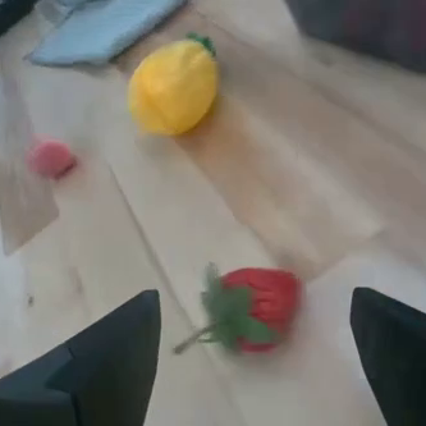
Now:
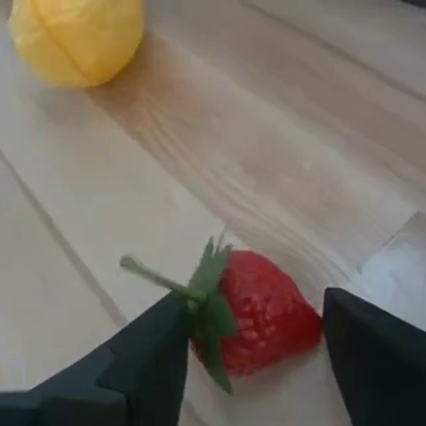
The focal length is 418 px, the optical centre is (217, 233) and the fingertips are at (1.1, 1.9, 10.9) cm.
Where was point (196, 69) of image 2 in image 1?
[251, 124]
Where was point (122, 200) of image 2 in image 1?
[186, 212]
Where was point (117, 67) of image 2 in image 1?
[192, 121]
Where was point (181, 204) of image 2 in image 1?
[223, 216]
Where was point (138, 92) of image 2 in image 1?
[208, 139]
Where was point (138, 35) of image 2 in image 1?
[209, 100]
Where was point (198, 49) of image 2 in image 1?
[256, 109]
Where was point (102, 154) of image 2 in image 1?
[178, 180]
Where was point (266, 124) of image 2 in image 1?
[291, 163]
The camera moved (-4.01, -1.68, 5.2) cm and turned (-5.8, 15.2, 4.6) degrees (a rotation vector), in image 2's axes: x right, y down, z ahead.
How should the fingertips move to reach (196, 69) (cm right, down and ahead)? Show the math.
In image 1: (251, 124)
Lens distortion: small
With the camera's turn undone = (251, 124) rotated by (5.8, -15.2, -4.6) degrees = (127, 77)
Shift in x = 127 − 196 = -69 px
Pixels from centre = 127 − 217 = -90 px
Depth = (focal length × move right − pixels from centre × move ahead) ÷ shift = (418 × (-4.01) − (-90) × 5.2) ÷ (-69) = (-1676.18 − (-468)) ÷ (-69) = -1208.18 ÷ (-69) = 17.5 cm
Right of the camera = (x − centre x) × depth ÷ focal length = (196 − 217) × 17.5 ÷ 418 = -0.9 cm
Down from the camera = (y − centre y) × depth ÷ focal length = (69 − 233) × 17.5 ÷ 418 = -6.9 cm
From the fingertips = (right, down, depth) − fingertips = (-0.9, -6.9, 17.5) − (1.1, 1.9, 10.9) = (-2.0, -8.8, 6.6) cm
Between the fingers? no
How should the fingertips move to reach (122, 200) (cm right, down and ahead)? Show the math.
In image 1: (186, 212)
Lens distortion: small
With the camera's turn undone = (186, 212) rotated by (5.8, -15.2, -4.6) degrees = (65, 174)
Shift in x = 65 − 122 = -57 px
Pixels from centre = 65 − 217 = -152 px
Depth = (focal length × move right − pixels from centre × move ahead) ÷ shift = (418 × (-4.01) − (-152) × 5.2) ÷ (-57) = (-1676.18 − (-790.4)) ÷ (-57) = -885.78 ÷ (-57) = 15.5 cm
Right of the camera = (x − centre x) × depth ÷ focal length = (122 − 217) × 15.5 ÷ 418 = -3.5 cm
Down from the camera = (y − centre y) × depth ÷ focal length = (200 − 233) × 15.5 ÷ 418 = -1.2 cm
From the fingertips = (right, down, depth) − fingertips = (-3.5, -1.2, 15.5) − (1.1, 1.9, 10.9) = (-4.6, -3.1, 4.6) cm
Between the fingers? no
